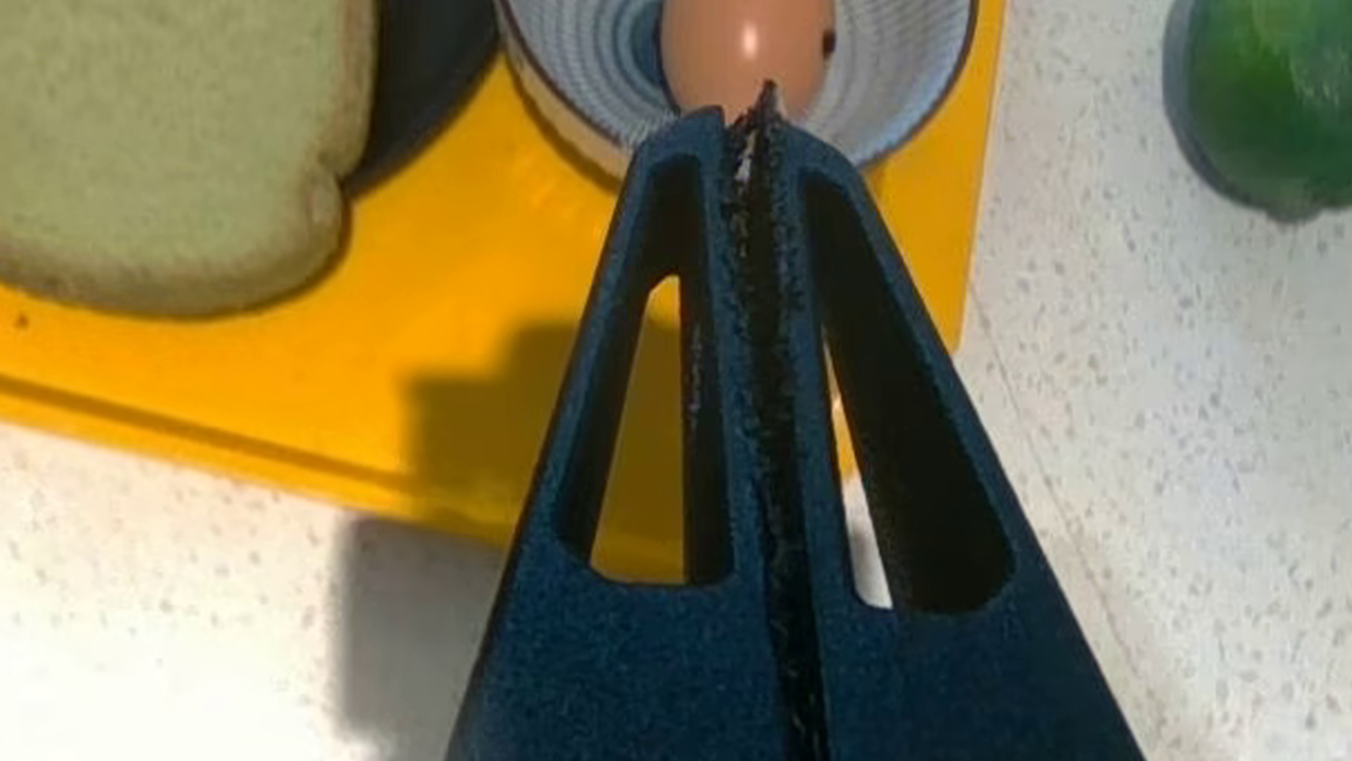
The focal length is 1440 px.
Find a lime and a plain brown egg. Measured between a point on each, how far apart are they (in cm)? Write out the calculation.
Lime: at (1319, 25), depth ≈ 34.6 cm
Plain brown egg: at (744, 10), depth ≈ 33.2 cm
Difference in the image plane ≈ 14.1 cm
Depth difference = 34.6 − 33.2 = 1.4 cm
Total distance = √(difference in the image plane² + depth difference²) = √(14.1² + 1.4²) = 14.2 cm
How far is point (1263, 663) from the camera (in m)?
0.360
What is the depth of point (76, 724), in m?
0.318
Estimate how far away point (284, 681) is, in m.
0.326
